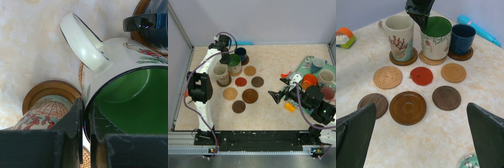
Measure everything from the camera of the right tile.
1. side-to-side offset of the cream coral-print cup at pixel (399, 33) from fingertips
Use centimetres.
Something like 7.3 centimetres left.
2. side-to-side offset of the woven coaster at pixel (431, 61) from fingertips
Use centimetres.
Something like 2.6 centimetres right.
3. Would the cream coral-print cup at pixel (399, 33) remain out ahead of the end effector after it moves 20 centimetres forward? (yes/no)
Yes.
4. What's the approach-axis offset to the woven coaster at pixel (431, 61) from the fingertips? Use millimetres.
Approx. 351 millimetres.
